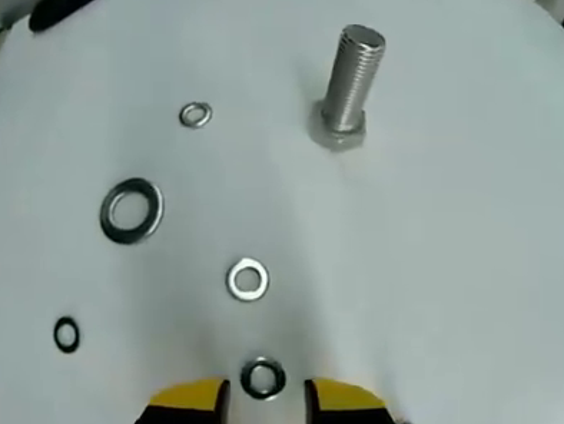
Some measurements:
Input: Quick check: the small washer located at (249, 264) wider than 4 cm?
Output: no
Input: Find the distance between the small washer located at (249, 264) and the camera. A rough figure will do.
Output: ~0.14 m
